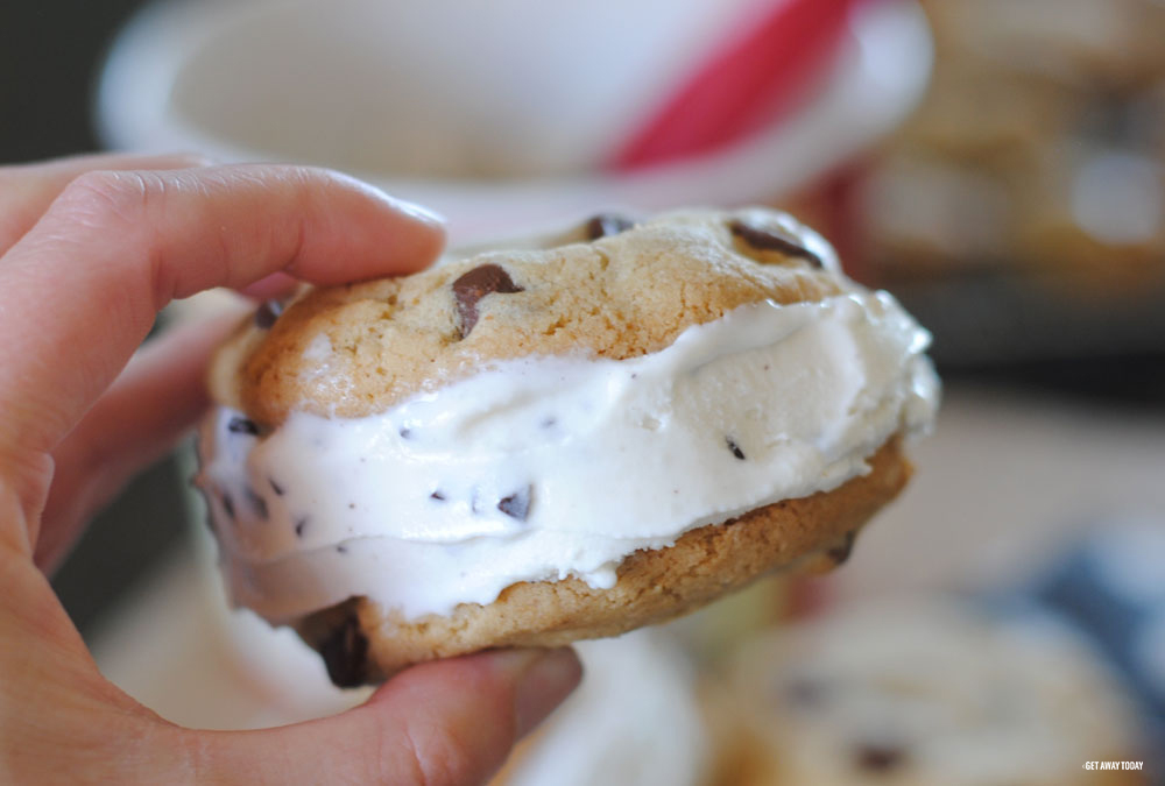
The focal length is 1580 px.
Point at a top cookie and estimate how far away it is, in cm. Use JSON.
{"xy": [519, 311], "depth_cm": 17.3}
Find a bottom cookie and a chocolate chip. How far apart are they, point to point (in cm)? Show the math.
Bottom cookie: at (621, 604), depth ≈ 17.8 cm
Chocolate chip: at (774, 241), depth ≈ 19.0 cm
Difference across the image ≈ 4.6 cm
Depth difference = 19.0 - 17.8 = 1.2 cm
Total distance = √(difference across the image² + depth difference²) = √(4.6² + 1.2²) = 4.8 cm
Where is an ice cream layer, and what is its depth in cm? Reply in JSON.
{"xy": [560, 461], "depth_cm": 17.2}
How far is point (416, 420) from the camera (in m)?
0.174
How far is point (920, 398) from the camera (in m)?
0.190
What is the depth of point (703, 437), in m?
0.172
